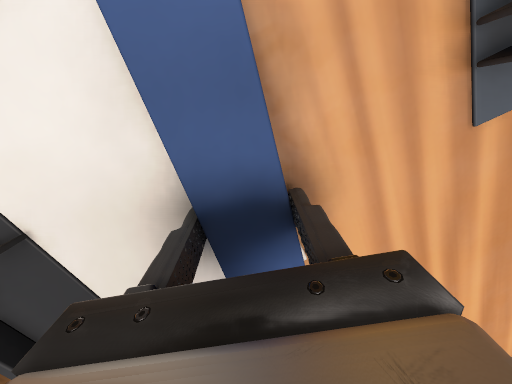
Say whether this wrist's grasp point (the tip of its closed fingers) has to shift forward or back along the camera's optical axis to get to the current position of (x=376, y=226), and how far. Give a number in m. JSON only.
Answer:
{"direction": "forward", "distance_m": 0.026}

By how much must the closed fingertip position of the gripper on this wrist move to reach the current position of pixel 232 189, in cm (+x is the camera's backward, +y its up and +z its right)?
(3.0, 1.4, -0.8)

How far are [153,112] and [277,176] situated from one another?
7.5 cm

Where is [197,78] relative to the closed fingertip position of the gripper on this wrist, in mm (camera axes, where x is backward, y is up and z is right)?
(54, 68, -23)

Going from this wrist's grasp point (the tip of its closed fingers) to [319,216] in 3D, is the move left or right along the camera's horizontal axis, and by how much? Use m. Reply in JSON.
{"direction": "right", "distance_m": 0.040}

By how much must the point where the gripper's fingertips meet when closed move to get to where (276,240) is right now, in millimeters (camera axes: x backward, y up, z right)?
(13, -21, 20)

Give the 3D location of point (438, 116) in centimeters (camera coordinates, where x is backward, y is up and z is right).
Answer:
(-14.5, 5.5, 13.2)

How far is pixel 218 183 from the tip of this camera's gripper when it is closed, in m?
0.041

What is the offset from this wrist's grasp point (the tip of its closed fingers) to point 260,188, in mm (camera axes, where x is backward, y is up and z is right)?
(29, 15, 9)

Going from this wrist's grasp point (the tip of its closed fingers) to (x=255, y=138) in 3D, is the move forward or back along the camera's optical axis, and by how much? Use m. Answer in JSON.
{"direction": "back", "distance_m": 0.041}

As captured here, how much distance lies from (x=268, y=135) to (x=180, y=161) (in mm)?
51

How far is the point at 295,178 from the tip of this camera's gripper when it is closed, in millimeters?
43

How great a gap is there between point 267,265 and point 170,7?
154 millimetres

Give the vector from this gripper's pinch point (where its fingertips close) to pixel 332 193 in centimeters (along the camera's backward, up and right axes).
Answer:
(-0.9, 1.1, 6.8)

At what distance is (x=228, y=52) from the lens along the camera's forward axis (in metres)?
0.095

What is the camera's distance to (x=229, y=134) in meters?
0.109

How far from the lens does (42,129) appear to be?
0.123 meters

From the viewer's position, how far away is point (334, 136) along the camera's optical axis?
0.472ft

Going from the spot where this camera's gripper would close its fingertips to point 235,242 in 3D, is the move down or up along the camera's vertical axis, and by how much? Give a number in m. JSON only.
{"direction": "down", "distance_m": 0.022}

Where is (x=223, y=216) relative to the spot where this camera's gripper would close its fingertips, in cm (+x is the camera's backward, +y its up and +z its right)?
(2.4, -0.3, -1.5)
